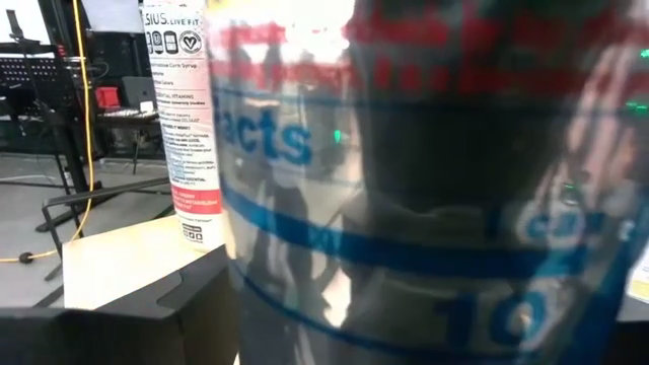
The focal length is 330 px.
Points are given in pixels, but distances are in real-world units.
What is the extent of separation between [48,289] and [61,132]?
902 millimetres

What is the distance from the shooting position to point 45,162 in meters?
3.31

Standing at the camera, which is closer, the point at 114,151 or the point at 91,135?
the point at 91,135

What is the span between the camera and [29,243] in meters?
2.00

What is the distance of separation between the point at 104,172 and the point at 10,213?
2.722ft

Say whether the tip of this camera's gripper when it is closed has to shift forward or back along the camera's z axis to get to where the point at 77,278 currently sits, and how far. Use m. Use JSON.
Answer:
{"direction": "forward", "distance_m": 0.083}

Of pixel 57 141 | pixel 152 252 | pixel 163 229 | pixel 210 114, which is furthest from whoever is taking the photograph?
pixel 57 141

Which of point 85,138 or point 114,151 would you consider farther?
point 114,151

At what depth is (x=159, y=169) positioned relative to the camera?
318.8 cm

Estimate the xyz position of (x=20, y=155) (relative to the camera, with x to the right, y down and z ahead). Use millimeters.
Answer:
(-3277, -322, 3470)

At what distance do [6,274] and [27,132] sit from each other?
0.80m

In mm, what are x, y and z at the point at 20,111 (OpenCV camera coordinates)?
(-1726, -421, 1829)

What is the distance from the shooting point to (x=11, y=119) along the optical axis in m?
1.86

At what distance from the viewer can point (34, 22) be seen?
9.105 ft

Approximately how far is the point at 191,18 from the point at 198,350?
15.9cm

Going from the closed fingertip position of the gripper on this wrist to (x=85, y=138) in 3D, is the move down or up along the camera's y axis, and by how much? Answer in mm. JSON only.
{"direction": "up", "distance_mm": 315}

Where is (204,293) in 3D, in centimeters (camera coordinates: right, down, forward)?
(-2.5, 2.2, 6.7)

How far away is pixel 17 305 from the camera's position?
1.51m

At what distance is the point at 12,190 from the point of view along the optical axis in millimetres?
2741

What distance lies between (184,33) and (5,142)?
455.5 centimetres

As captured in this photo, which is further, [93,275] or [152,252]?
[152,252]

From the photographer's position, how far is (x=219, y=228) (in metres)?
0.21

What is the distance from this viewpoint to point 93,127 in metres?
1.85

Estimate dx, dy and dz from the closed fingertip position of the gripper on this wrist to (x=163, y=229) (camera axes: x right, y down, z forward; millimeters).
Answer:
(-133, 14, 136)

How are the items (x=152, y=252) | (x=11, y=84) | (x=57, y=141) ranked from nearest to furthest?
1. (x=152, y=252)
2. (x=11, y=84)
3. (x=57, y=141)

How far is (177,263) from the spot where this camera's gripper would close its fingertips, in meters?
0.15

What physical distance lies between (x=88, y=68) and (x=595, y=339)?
7.229 feet
